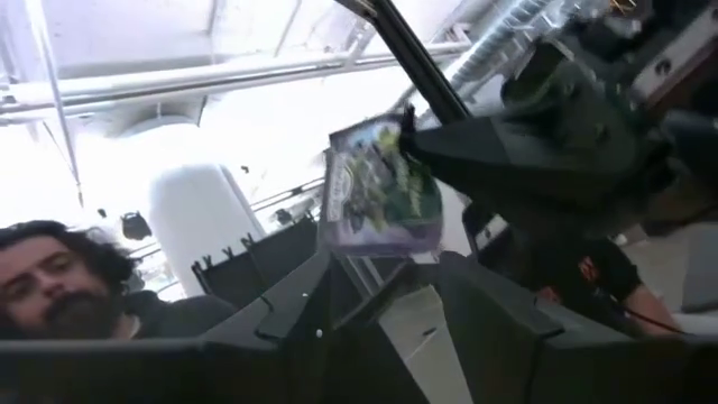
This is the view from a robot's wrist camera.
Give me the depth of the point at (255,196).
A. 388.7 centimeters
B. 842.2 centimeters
A.
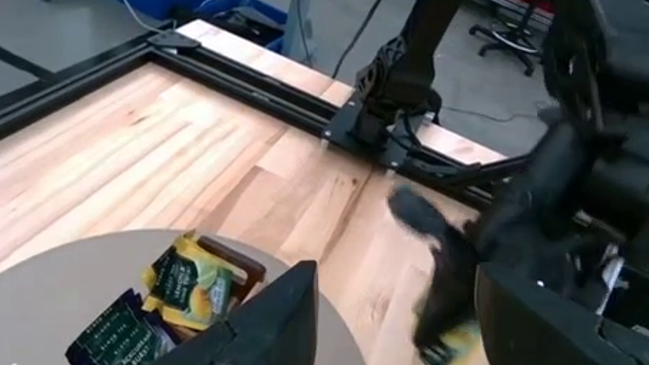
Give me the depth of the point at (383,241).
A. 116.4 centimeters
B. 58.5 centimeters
B.
